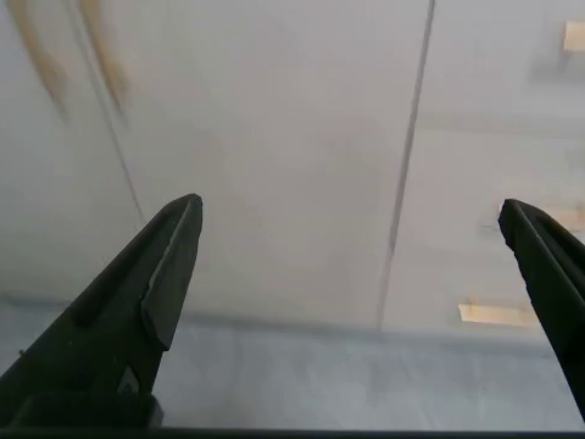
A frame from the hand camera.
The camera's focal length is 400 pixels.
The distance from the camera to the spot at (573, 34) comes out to 40.2 centimeters.
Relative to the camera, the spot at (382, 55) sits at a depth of 45.6 centimeters.
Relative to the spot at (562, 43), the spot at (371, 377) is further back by 34.1 centimeters.
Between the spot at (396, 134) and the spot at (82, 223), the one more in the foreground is the spot at (396, 134).
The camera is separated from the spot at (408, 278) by 73.7 centimeters.
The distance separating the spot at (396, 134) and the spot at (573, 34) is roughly 21.9 centimeters.
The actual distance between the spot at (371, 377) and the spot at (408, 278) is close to 20.1 centimeters.
